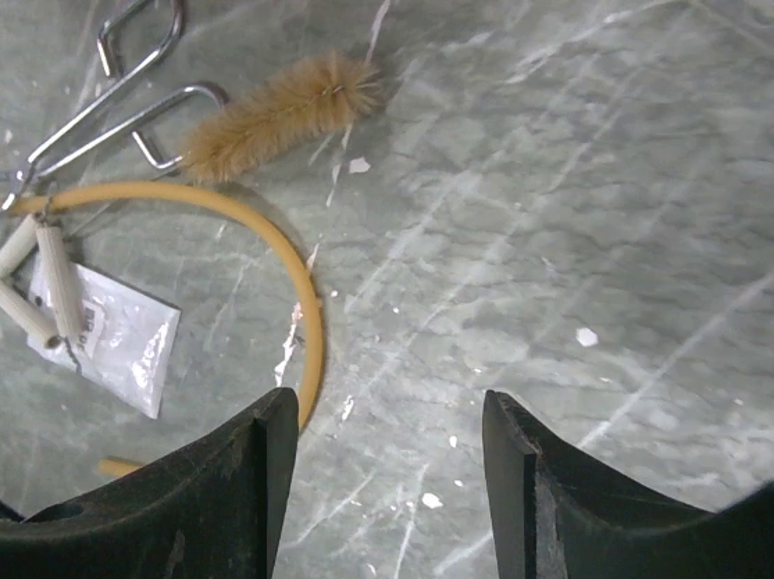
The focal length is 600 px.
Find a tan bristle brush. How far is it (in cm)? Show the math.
Location: (313, 97)
Endpoints: (264, 86), (291, 146)
Size in pixels = sqrt((291 - 264)^2 + (146 - 86)^2) = 66 px
Actual size: about 2.4 cm
Depth = focal length * actual size / size in pixels = 600 * 2.4 / 66 = 21.8 cm
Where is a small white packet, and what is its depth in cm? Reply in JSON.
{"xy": [129, 325], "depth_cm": 29.9}
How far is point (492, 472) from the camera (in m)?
0.131
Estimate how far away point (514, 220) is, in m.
0.225
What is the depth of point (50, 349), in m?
0.315
